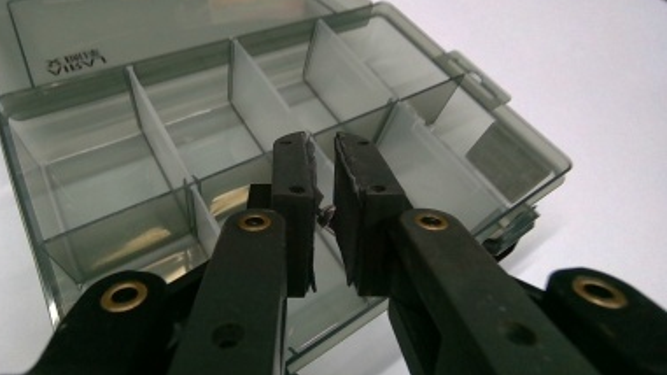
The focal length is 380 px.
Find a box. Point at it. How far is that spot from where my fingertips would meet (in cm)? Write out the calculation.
Where the fingertips would meet: at (328, 191), depth ≈ 11.4 cm
Box: at (163, 60), depth ≈ 16.4 cm
Ahead = object depth - fingertip depth = 16.4 - 11.4 = 5.0 cm
Right of the fingertips ≈ -6.7 cm
Down from the fingertips ≈ -5.3 cm
Straight-line distance = sqrt(ahead^2 + right^2 + down^2) = sqrt(5.0^2 + (-6.7)^2 + (-5.3)^2) = 9.9 cm
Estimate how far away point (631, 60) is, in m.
0.302
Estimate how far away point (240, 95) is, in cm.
19.0
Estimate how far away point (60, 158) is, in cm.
17.2
